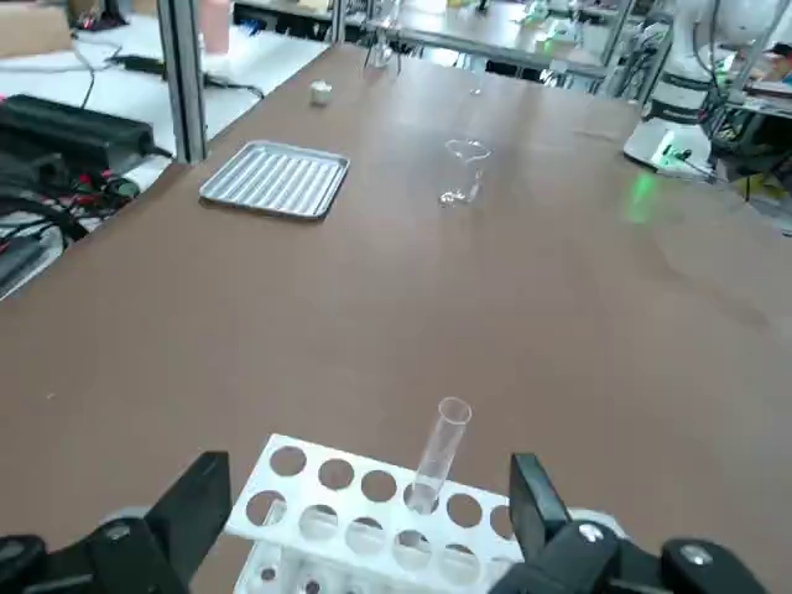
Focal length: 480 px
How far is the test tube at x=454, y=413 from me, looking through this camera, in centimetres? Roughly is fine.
27 cm
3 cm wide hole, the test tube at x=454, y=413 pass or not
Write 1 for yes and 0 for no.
1
